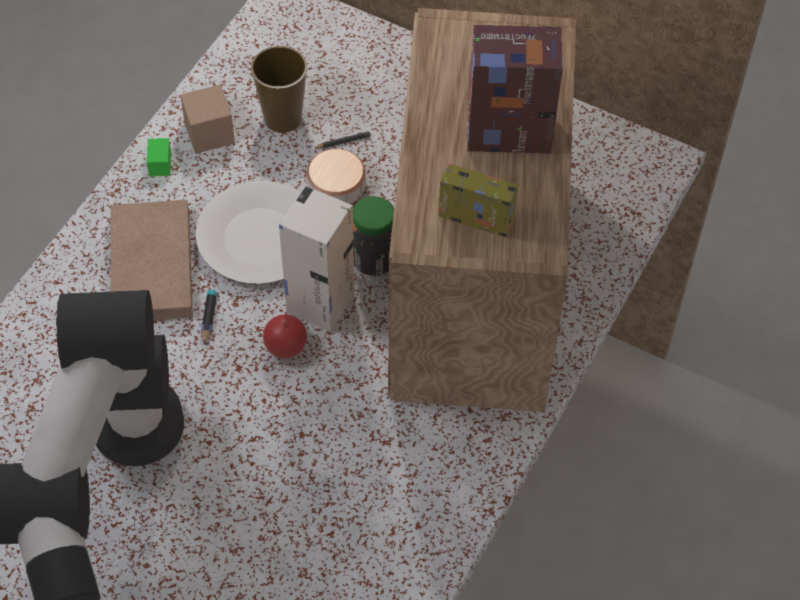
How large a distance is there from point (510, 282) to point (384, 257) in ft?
1.193

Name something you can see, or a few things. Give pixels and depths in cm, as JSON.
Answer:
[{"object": "box", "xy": [207, 118], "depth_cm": 237.5}]

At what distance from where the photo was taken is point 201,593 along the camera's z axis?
80.42 inches

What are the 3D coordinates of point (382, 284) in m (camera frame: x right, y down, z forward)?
(-0.024, -0.022, 2.300)

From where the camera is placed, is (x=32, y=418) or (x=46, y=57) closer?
(x=32, y=418)

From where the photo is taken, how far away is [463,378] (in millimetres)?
2135

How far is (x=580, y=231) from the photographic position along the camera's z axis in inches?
92.68

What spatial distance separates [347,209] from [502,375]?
0.292 m

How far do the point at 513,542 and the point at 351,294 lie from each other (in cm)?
73.7

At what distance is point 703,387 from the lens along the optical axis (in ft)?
9.824

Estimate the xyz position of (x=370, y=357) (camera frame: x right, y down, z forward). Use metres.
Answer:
(-0.040, 0.078, 2.234)

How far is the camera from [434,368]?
6.954ft

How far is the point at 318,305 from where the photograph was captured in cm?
221.4

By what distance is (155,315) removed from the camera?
7.389 feet

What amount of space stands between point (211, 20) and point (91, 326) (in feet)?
5.683

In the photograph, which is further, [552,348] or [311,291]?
[311,291]

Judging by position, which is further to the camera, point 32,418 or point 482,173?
point 32,418

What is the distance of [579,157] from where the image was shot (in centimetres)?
242.8
